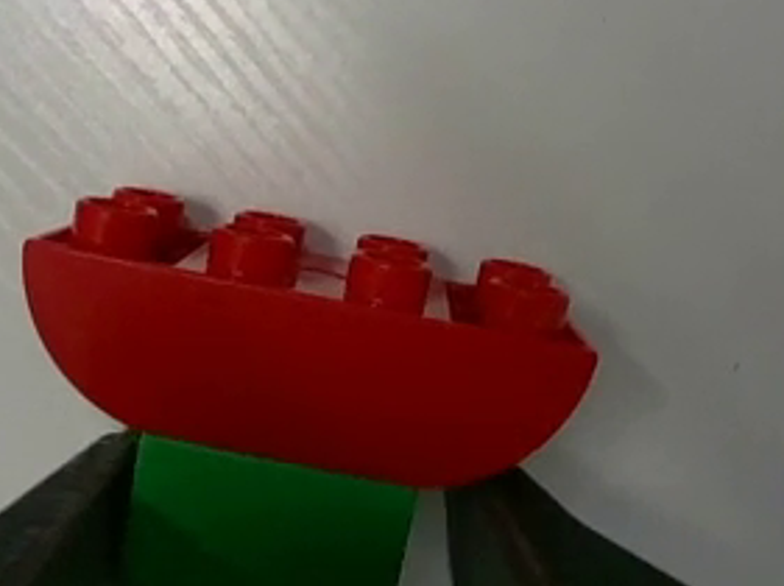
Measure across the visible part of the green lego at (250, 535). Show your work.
Real size: about 3.2 cm
Edges: (129, 511), (400, 565)
Size in pixels = sqrt((400 - 129)^2 + (565 - 511)^2) = 276 px
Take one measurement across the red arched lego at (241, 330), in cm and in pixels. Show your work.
Real size: about 6.2 cm
Edges: (26, 288), (579, 396)
Size in pixels = sqrt((579 - 26)^2 + (396 - 288)^2) = 563 px
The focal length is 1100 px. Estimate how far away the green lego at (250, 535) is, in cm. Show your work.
Distance = focal length * real size / size in pixels = 1100 * 3.2 / 276 = 12.8 cm
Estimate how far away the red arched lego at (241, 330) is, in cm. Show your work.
Distance = focal length * real size / size in pixels = 1100 * 6.2 / 563 = 12.1 cm
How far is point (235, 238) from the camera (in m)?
0.120
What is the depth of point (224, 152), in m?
0.146
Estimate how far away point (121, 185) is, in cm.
14.8
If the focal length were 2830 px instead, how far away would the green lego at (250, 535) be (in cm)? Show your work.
Distance = focal length * real size / size in pixels = 2830 * 3.2 / 276 = 32.8 cm
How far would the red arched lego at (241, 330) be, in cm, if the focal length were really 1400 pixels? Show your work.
Distance = focal length * real size / size in pixels = 1400 * 6.2 / 563 = 15.4 cm
